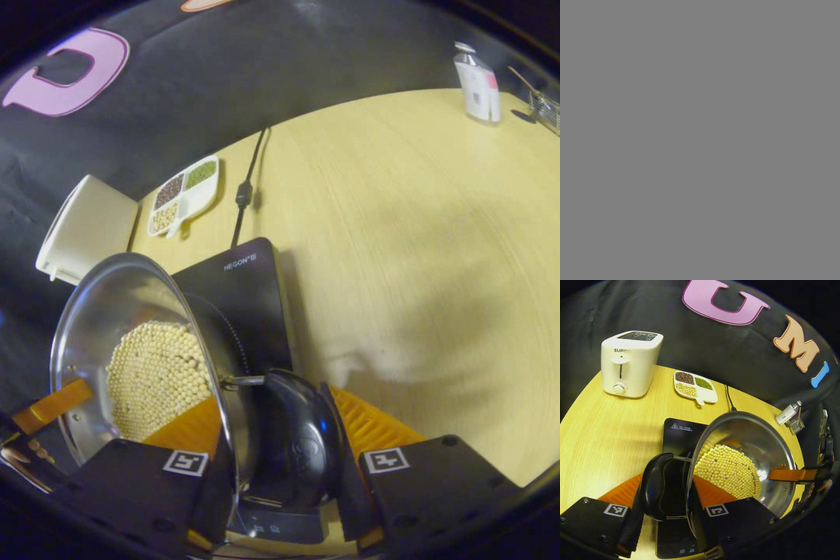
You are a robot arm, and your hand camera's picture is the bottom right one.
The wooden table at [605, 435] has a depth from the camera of 18.2cm.
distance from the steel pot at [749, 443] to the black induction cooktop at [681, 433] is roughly 14.8cm
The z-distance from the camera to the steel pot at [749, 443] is 25.0cm.
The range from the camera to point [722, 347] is 41.1cm.
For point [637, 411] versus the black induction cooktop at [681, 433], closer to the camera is the black induction cooktop at [681, 433].
